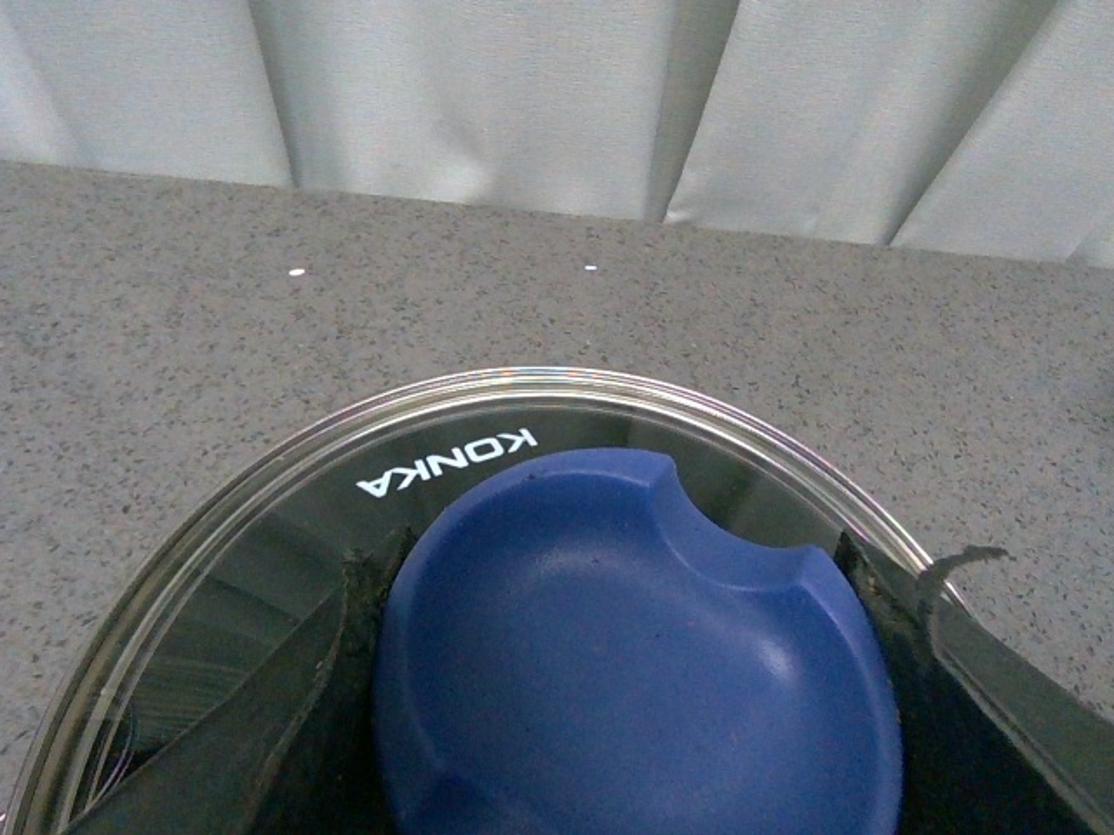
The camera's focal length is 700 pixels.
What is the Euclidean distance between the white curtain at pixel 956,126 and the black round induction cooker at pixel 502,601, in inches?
13.8 in
